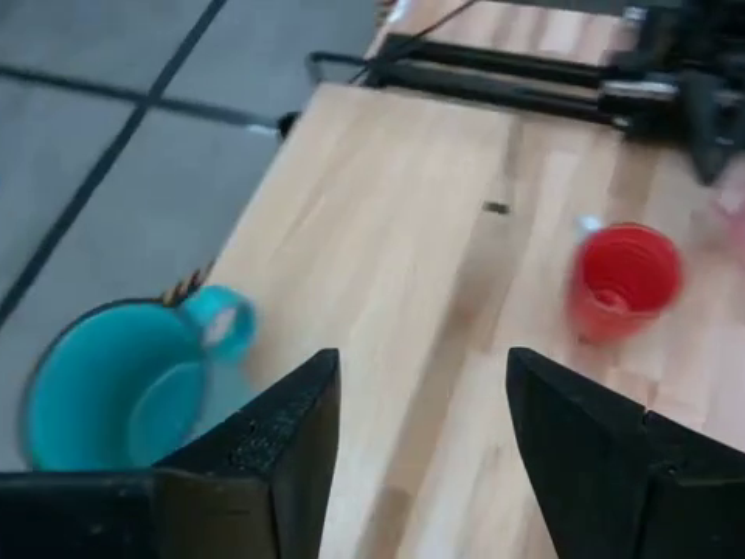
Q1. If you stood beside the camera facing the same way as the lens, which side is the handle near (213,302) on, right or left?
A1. Left

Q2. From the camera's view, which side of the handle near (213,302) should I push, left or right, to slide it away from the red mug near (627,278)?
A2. Right

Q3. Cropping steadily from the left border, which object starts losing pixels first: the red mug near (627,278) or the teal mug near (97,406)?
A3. The teal mug

